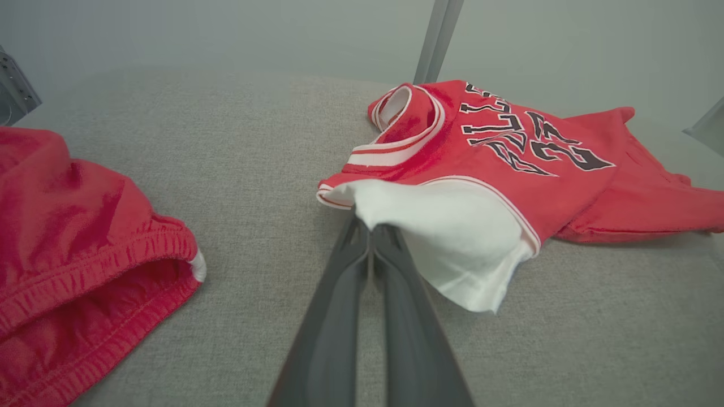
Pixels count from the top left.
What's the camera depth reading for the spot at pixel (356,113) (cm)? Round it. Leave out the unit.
32
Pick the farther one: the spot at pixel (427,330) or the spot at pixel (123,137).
spot at pixel (123,137)
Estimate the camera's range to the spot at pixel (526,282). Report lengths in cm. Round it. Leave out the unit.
20
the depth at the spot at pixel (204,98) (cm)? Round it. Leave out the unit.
31
